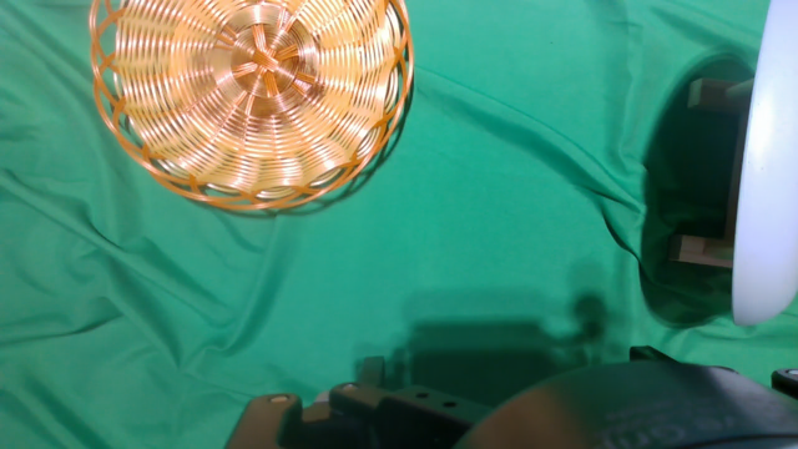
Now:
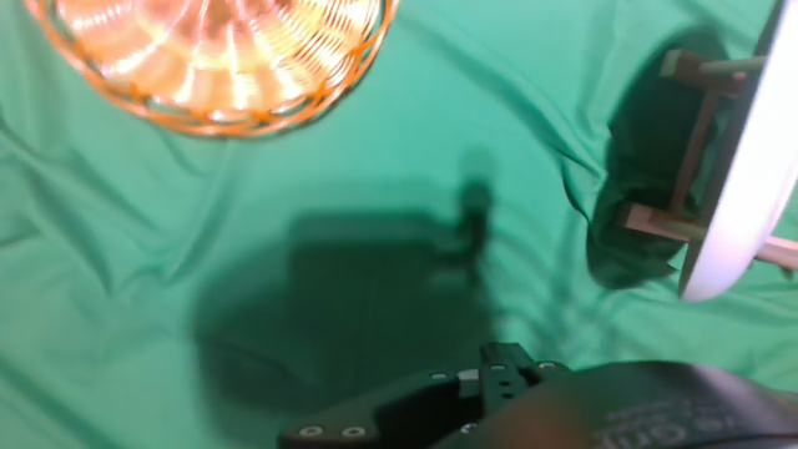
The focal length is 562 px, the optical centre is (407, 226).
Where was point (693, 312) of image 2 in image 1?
[774, 347]
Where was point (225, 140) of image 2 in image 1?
[274, 216]
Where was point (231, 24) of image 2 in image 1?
[273, 117]
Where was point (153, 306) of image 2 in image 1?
[220, 377]
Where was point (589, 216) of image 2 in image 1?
[637, 253]
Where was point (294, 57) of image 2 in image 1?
[329, 137]
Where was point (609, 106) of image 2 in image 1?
[640, 143]
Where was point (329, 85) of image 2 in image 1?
[360, 155]
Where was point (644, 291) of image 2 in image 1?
[713, 328]
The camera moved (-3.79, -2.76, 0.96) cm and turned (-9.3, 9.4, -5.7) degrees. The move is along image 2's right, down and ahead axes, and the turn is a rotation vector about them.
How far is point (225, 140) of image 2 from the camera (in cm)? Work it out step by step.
Match in image 1: (274, 216)
Lens distortion: small
Corrected for the turn = (274, 216) rotated by (9.3, -9.4, 5.7) degrees = (175, 101)
Disparity in x = 175 − 225 = -50 px
Pixels from centre = 175 − 407 = -232 px
Depth = (focal length × move right − pixels from centre × move ahead) / disparity = (562 × (-3.79) − (-232) × 0.96) / (-50) = (-2129.98 − (-222.72)) / (-50) = -1907.26 / (-50) = 38.1 cm
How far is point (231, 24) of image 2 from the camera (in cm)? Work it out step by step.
Match in image 1: (273, 117)
Lens distortion: small
Corrected for the turn = (273, 117) rotated by (9.3, -9.4, 5.7) degrees = (179, -10)
Disparity in x = 179 − 231 = -52 px
Pixels from centre = 179 − 407 = -228 px
Depth = (focal length × move right − pixels from centre × move ahead) / disparity = (562 × (-3.79) − (-228) × 0.96) / (-52) = (-2129.98 − (-218.88)) / (-52) = -1911.1 / (-52) = 36.8 cm
